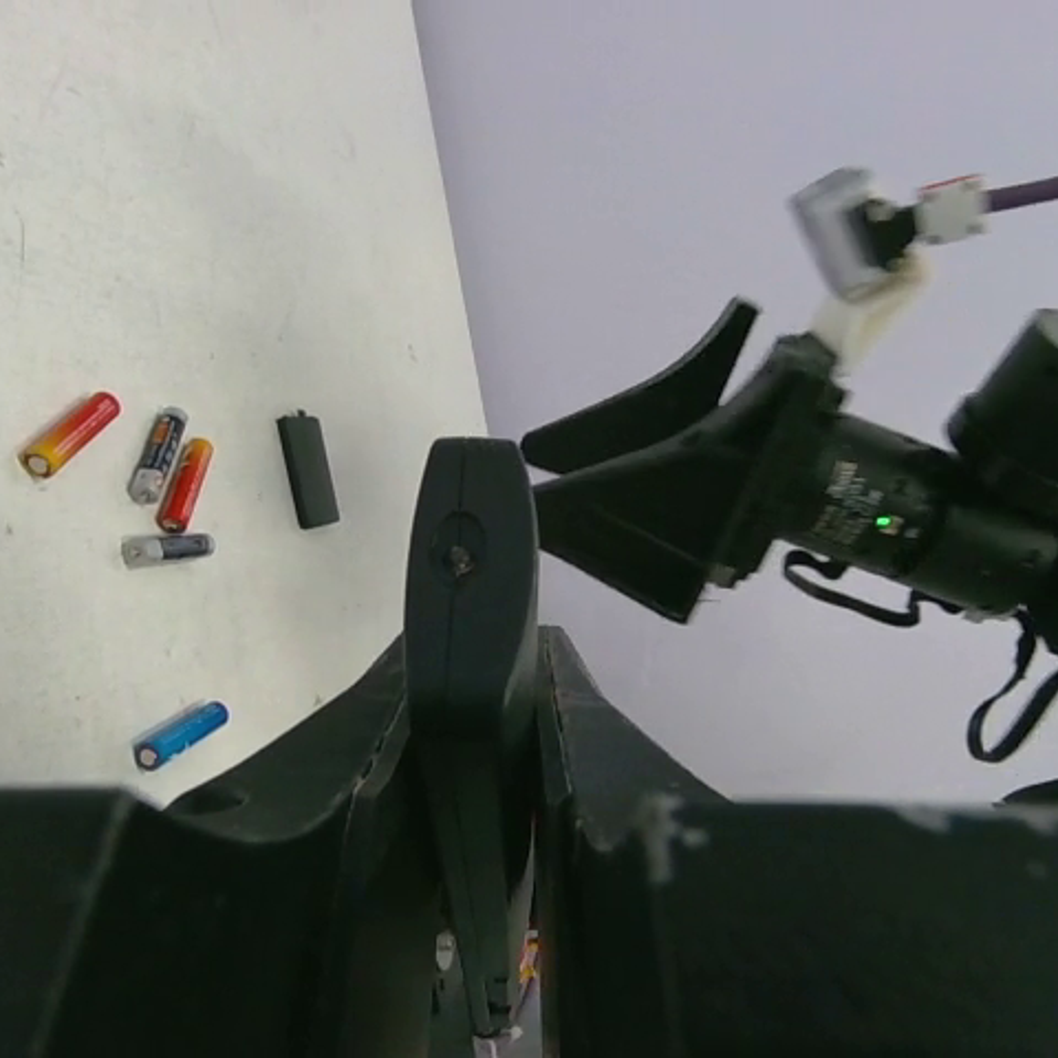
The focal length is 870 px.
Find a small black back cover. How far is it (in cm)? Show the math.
Location: (300, 439)
Endpoints: (296, 414), (320, 526)
Span in the image = √((320 - 296)² + (526 - 414)²) = 115 px
True span ≈ 5.7 cm
Depth = focal length × true span / span in the image = 870 × 5.7 / 115 = 43.1 cm
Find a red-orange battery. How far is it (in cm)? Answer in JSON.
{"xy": [175, 516], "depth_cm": 31.9}
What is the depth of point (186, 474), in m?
0.33
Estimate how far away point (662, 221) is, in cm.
80.9
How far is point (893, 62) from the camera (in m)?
0.75
